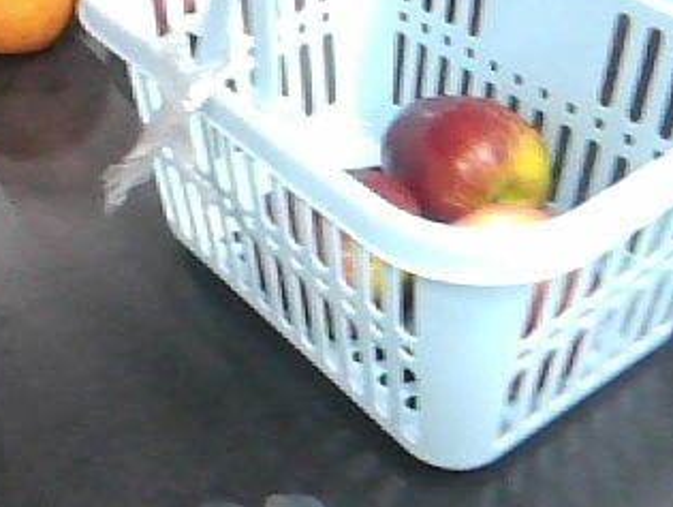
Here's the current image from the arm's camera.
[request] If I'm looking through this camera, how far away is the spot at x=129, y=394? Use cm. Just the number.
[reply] 48.0
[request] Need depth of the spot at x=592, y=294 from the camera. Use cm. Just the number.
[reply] 40.5
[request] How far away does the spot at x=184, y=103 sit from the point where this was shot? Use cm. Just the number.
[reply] 38.6
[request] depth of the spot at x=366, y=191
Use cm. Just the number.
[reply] 34.6
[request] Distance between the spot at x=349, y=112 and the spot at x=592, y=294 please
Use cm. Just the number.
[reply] 24.6
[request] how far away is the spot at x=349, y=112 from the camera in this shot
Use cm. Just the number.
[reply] 61.3
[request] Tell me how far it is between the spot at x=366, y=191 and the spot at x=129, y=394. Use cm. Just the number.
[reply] 19.1
